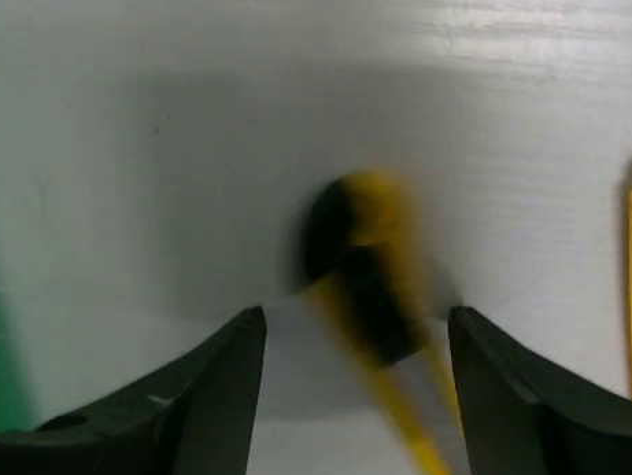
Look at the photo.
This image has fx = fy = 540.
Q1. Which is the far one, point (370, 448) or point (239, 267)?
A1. Given point (370, 448) and point (239, 267), the farther one from the lens is point (370, 448).

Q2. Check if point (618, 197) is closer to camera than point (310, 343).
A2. Yes

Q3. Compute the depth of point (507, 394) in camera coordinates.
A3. Seen from the camera, point (507, 394) lies at a depth of 3.4 in.

